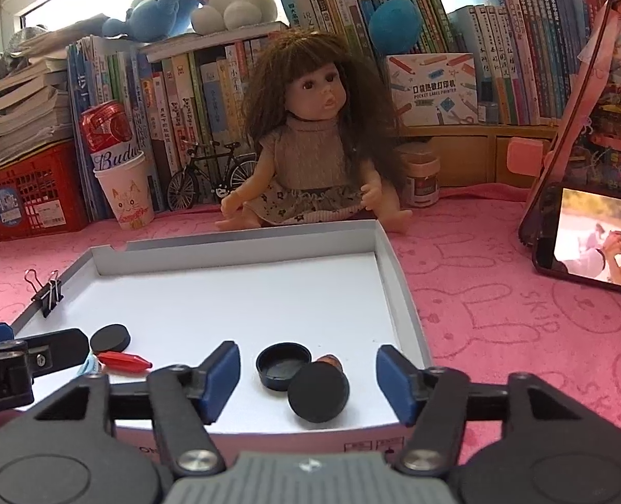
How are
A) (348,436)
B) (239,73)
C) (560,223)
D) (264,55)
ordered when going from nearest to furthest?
(348,436) < (560,223) < (264,55) < (239,73)

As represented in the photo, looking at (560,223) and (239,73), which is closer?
(560,223)

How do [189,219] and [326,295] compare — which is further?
[189,219]

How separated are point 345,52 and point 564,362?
1.187 ft

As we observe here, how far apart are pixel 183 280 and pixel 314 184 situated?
185 mm

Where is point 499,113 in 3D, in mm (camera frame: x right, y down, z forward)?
(256, -189, 456)

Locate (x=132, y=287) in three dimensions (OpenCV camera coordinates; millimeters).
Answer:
(-173, 34, 346)

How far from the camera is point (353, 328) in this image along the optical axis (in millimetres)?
263

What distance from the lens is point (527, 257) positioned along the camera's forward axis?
0.323m

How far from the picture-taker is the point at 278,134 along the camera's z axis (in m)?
0.431

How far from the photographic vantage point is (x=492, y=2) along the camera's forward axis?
1.341ft

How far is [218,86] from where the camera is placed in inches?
20.39

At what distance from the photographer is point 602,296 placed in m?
0.250

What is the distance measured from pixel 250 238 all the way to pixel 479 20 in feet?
1.352

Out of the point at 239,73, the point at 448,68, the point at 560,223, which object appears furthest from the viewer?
the point at 239,73

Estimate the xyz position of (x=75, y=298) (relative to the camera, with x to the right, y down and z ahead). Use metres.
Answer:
(-0.231, 0.044, 0.327)

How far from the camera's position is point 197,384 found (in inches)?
3.54

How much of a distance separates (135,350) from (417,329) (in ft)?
0.651

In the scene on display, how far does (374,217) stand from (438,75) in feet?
0.696

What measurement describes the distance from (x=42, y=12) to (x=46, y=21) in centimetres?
3.6

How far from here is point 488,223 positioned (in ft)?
1.307

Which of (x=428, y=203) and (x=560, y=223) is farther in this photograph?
(x=428, y=203)

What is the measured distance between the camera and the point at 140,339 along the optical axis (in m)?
0.270
